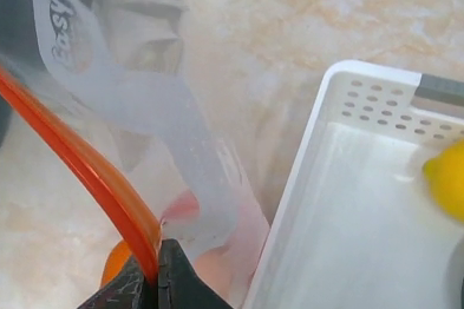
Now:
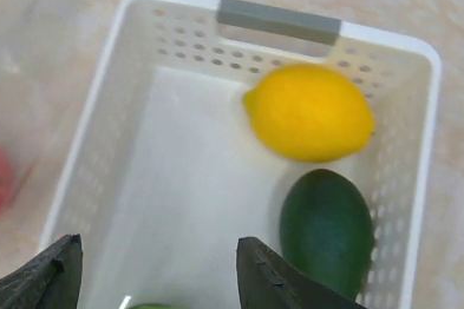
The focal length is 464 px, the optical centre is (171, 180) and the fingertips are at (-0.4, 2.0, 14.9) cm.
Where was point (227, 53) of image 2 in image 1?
[414, 120]
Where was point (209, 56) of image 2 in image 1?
[394, 121]
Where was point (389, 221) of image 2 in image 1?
out of view
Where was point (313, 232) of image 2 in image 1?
out of view
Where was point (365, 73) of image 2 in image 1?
out of view
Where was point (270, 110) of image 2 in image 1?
[456, 179]
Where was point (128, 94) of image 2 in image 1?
[313, 153]
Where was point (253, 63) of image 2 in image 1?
[439, 130]
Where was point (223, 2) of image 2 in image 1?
[424, 79]
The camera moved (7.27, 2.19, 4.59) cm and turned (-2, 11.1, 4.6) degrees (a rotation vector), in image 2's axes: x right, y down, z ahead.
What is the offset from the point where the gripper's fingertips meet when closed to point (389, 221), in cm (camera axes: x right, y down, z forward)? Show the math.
Same point in image 1: out of view, so can't triangulate
Estimated depth ≈ 29.2 cm
Right of the camera = (x - centre x) × depth / focal length = (389 - 171) × 29.2 / 464 = 13.7 cm
Down from the camera = (y - centre y) × depth / focal length = (221 - 180) × 29.2 / 464 = 2.6 cm
From the fingertips = (right, down, depth) - fingertips = (13.7, 2.6, 29.2) - (-0.4, 2.0, 14.9) = (14.1, 0.6, 14.3) cm
If I closed now, would that point be between the fingertips? no
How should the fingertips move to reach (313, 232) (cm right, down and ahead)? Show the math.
Same point in image 1: out of view, so can't triangulate
Estimated depth ≈ 29.1 cm
Right of the camera = (x - centre x) × depth / focal length = (313 - 171) × 29.1 / 464 = 8.9 cm
Down from the camera = (y - centre y) × depth / focal length = (232 - 180) × 29.1 / 464 = 3.3 cm
From the fingertips = (right, down, depth) - fingertips = (8.9, 3.3, 29.1) - (-0.4, 2.0, 14.9) = (9.3, 1.3, 14.2) cm
If I closed now, would that point be between the fingertips? no
